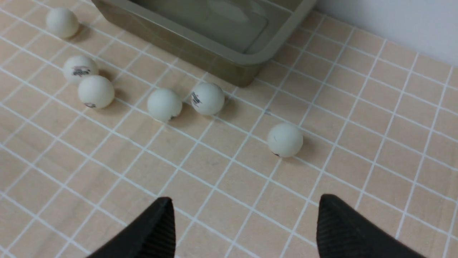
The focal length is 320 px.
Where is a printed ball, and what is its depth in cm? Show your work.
Position in the image: (164, 101)
Endpoints: (148, 112), (178, 96)
Size in the image = √((178 - 148)² + (112 - 96)²) = 34 px
Real size ≈ 3.9 cm
Depth = focal length · real size / size in the image = 320 · 3.9 / 34 = 36.7 cm
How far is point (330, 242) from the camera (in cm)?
10.5
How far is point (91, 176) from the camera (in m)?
0.360
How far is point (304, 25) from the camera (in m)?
0.485
